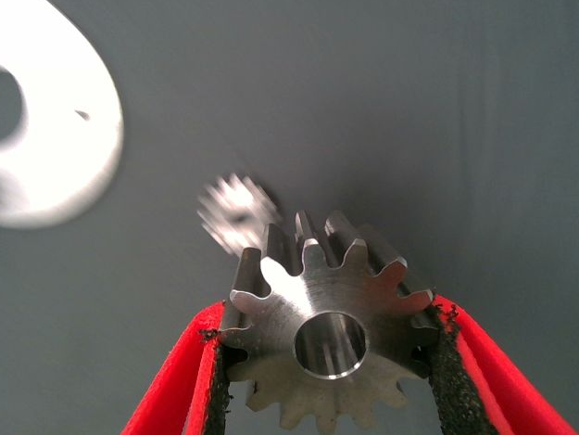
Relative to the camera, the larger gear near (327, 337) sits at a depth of 0.09 meters.
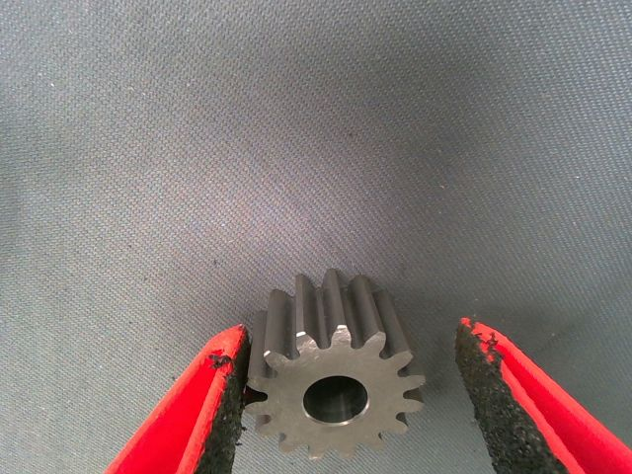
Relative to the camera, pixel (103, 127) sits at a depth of 0.09 meters.
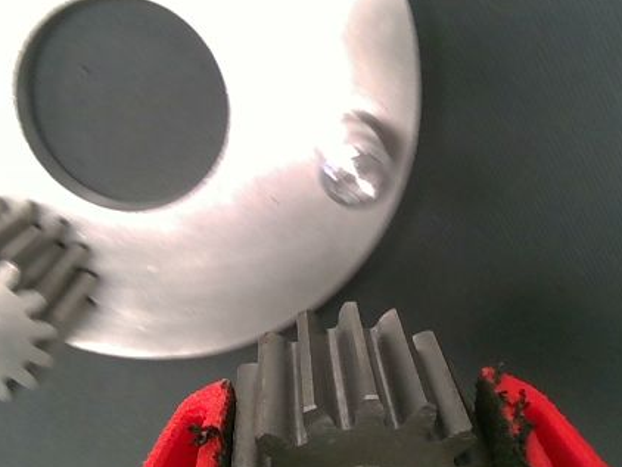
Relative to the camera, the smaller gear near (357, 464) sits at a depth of 0.08 meters.
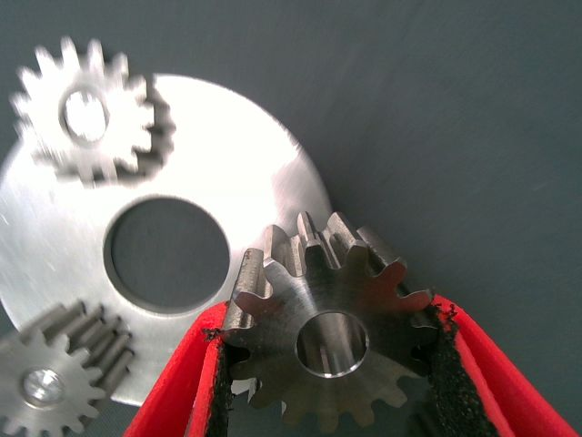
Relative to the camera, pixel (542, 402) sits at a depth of 0.06 meters.
